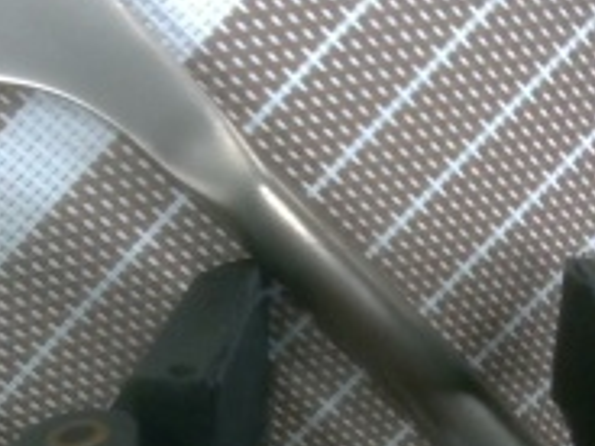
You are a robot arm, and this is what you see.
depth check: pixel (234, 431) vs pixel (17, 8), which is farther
Pixel (17, 8) is the more distant one.
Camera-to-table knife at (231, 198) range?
I'd say 9.9 cm.
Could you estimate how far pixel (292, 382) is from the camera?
That's 11.0 cm.
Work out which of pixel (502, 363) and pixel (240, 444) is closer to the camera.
Closer: pixel (240, 444)
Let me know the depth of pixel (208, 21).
Close to 10.2 cm.
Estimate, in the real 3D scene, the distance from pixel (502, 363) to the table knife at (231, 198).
Approximately 5.4 cm.
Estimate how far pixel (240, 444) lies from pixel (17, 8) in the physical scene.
Straight line: 6.1 cm.
